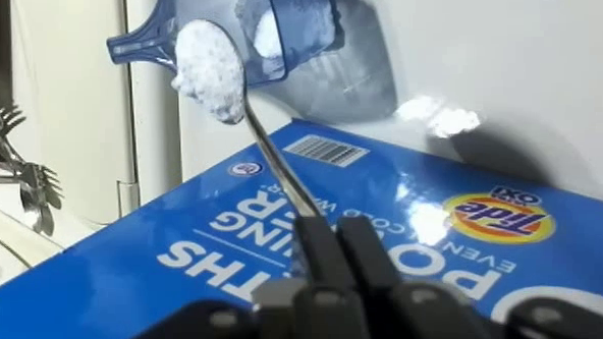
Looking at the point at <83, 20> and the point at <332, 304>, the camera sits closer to the point at <332, 304>.
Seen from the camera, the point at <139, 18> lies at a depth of 506 millimetres.
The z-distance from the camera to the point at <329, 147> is 418 millimetres.
